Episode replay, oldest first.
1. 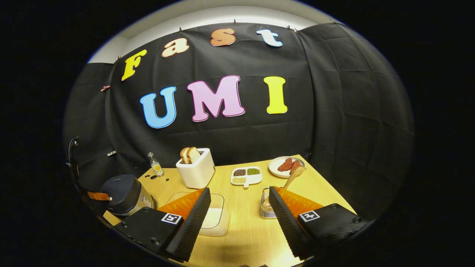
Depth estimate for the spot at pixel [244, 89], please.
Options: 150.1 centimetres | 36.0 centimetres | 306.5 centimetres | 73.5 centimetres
73.5 centimetres
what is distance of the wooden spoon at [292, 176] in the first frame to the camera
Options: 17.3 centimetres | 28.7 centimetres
28.7 centimetres
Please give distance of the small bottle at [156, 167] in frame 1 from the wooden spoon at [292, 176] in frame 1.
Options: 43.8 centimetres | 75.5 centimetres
75.5 centimetres
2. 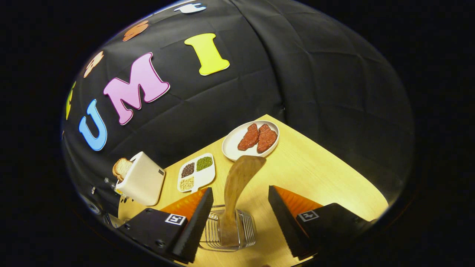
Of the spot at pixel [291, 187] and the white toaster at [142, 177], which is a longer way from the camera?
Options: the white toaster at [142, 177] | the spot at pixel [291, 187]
the white toaster at [142, 177]
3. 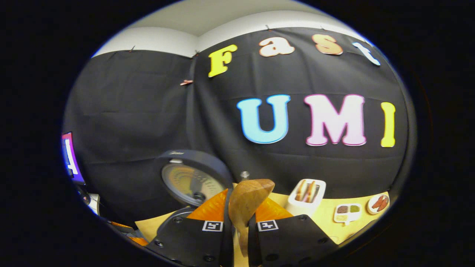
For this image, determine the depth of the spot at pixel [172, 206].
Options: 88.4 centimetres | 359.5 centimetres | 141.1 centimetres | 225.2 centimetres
88.4 centimetres
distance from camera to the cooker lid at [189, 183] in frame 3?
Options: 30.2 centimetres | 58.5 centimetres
30.2 centimetres
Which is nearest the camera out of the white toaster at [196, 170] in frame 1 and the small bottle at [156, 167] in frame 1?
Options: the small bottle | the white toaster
the white toaster
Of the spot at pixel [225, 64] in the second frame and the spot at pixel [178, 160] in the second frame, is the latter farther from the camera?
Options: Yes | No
Yes
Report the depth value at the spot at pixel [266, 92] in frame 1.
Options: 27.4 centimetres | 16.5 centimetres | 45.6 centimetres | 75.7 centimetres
75.7 centimetres
